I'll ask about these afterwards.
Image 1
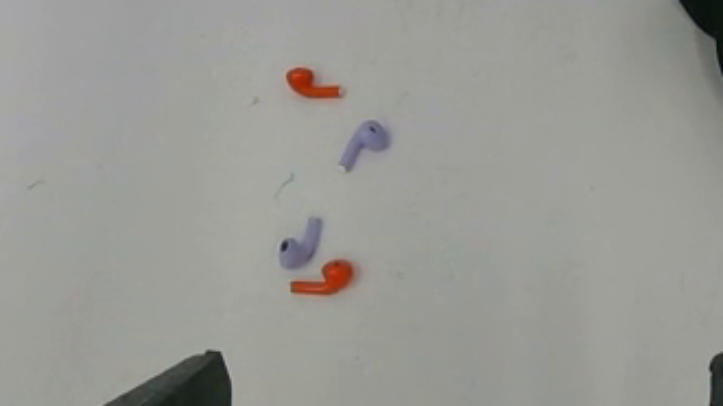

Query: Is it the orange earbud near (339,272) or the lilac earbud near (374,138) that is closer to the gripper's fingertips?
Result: orange earbud
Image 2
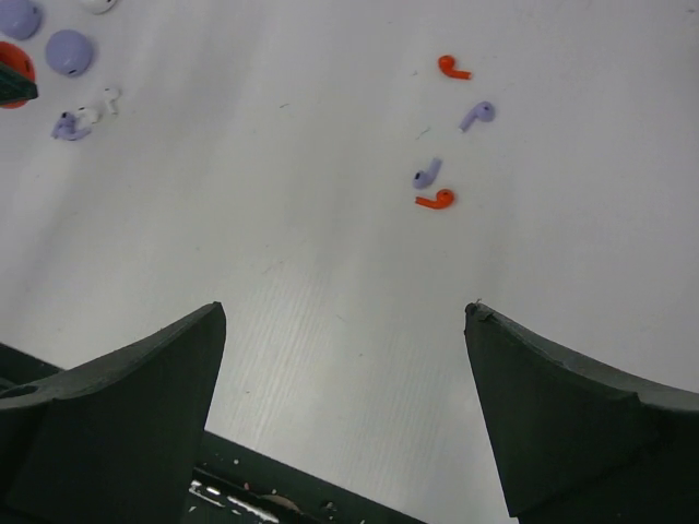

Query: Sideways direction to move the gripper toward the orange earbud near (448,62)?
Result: right
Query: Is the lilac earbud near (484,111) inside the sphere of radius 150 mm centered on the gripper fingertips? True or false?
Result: false
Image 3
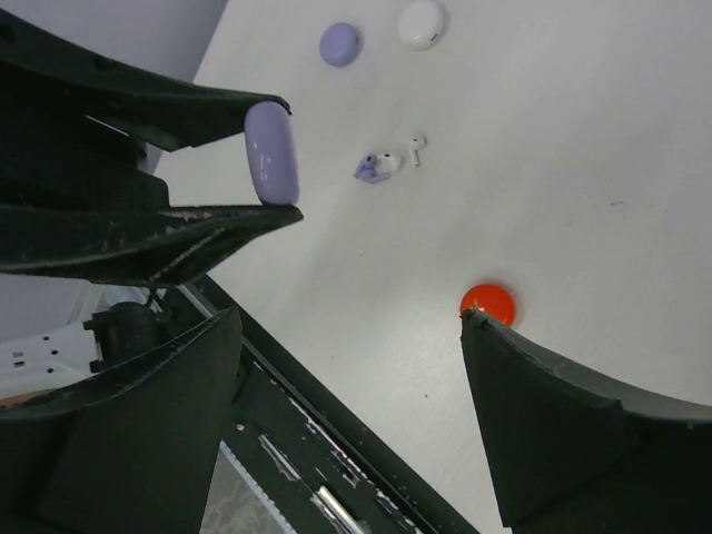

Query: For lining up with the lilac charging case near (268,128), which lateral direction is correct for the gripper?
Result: left
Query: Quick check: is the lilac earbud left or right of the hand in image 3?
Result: right
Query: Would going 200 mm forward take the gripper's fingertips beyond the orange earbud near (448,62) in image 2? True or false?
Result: false
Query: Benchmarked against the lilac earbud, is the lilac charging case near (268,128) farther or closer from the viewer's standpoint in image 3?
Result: closer
